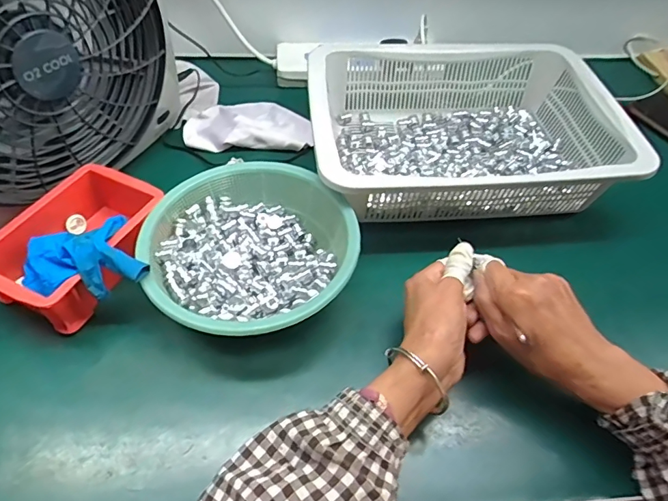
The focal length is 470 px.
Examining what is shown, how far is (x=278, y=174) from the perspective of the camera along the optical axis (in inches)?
18.66

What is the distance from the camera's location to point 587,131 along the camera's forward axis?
1.765 feet

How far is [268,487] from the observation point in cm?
28.4

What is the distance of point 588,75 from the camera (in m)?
0.55

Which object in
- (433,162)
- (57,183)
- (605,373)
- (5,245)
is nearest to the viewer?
(605,373)

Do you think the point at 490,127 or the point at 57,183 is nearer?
the point at 57,183

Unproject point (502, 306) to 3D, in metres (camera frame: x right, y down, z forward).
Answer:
(0.127, 0.042, 0.357)

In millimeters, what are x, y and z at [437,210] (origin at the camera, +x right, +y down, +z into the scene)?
(107, -41, 488)

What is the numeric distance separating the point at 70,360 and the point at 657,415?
45.8 centimetres

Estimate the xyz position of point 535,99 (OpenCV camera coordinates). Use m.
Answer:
(0.264, -0.198, 0.622)

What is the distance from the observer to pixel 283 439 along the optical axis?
0.31 m

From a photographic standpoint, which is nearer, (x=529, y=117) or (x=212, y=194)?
(x=212, y=194)

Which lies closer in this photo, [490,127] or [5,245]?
[5,245]

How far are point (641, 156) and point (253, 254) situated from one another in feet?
1.30

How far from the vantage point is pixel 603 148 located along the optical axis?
0.51m

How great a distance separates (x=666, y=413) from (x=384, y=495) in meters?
0.20

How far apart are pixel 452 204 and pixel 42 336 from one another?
0.40 meters

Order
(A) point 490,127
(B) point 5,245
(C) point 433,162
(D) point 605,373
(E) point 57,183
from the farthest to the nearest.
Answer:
1. (A) point 490,127
2. (C) point 433,162
3. (E) point 57,183
4. (B) point 5,245
5. (D) point 605,373

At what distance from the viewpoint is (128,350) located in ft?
1.39

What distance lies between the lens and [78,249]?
1.276 feet

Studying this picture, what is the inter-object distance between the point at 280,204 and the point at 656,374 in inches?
14.02

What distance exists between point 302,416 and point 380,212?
0.23 metres

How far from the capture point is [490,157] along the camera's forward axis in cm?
57.2
